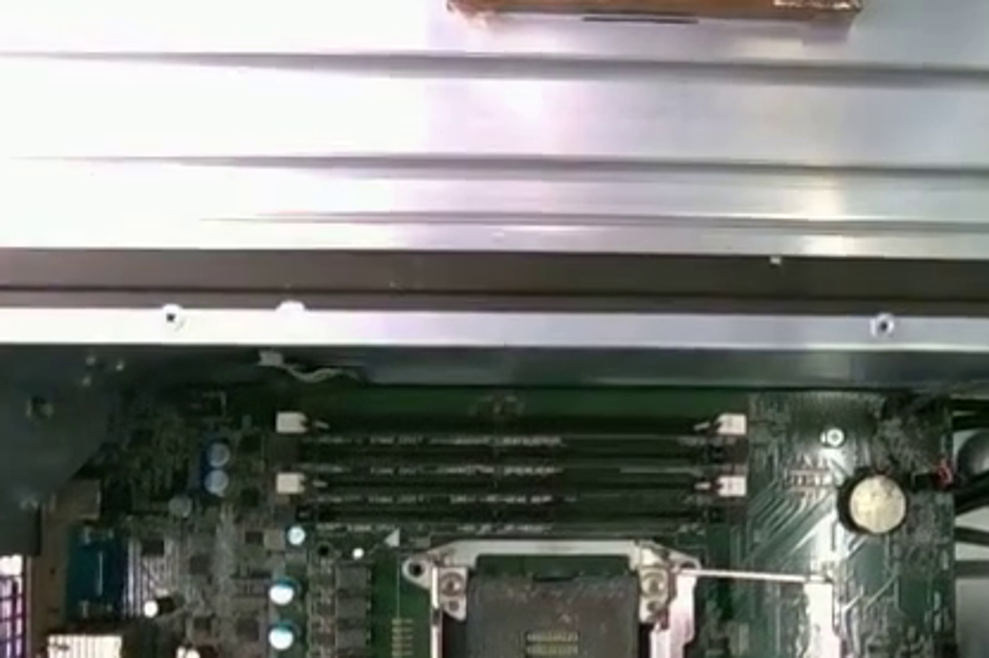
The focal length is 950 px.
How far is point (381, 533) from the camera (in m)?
0.327
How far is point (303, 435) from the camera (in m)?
0.318
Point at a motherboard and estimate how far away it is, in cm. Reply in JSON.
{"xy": [307, 559], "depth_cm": 32.5}
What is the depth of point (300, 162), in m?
0.355
